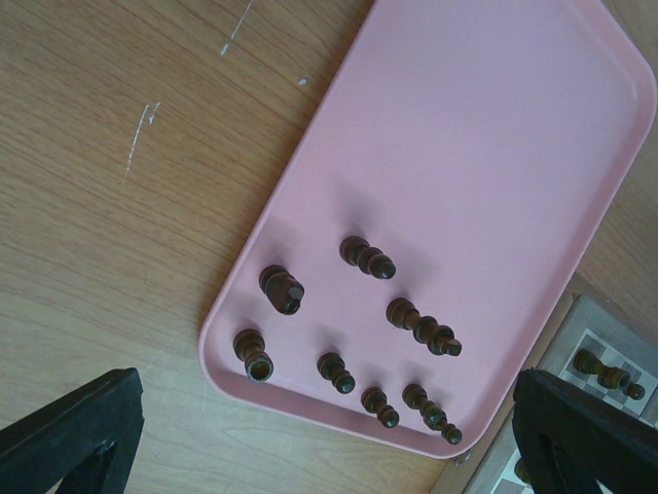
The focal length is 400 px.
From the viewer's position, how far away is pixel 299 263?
221 mm

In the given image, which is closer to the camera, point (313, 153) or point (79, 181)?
point (79, 181)

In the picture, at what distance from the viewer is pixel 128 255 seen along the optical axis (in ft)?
0.62

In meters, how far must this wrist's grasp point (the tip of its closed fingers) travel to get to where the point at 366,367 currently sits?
0.16

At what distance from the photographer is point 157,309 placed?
200 millimetres

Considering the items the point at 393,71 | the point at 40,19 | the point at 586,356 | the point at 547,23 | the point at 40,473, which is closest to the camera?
the point at 40,473

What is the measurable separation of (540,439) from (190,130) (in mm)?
179

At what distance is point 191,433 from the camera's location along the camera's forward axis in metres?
0.22

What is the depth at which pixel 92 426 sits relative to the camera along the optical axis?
0.248 feet

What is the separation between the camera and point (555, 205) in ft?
0.93

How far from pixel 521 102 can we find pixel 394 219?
4.51 inches

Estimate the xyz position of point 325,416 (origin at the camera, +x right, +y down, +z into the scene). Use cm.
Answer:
(0.0, 10.0, 24.1)

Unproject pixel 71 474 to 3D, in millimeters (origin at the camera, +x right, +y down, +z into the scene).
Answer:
(-51, 45, 79)

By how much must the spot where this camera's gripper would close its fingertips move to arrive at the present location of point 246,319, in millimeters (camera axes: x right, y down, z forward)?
(-43, 3, 121)

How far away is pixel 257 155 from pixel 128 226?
0.07 meters

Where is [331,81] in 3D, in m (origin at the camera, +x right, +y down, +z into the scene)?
(0.003, -0.086, 0.206)

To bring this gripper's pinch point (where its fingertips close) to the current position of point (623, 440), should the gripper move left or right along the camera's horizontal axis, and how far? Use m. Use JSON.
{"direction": "right", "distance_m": 0.044}

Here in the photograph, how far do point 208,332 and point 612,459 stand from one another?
0.584 ft

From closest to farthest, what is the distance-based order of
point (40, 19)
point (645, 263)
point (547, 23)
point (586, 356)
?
point (40, 19)
point (547, 23)
point (586, 356)
point (645, 263)

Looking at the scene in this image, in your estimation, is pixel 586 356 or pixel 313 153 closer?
pixel 313 153

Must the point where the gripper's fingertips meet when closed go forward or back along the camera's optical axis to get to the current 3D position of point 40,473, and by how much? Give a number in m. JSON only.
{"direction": "back", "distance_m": 0.032}

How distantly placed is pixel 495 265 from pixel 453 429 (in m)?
0.11

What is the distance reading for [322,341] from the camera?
0.24 meters

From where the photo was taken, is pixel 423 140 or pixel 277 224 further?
pixel 423 140

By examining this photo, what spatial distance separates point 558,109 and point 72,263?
0.987ft

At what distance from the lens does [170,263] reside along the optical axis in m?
0.20

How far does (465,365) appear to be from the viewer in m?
0.28
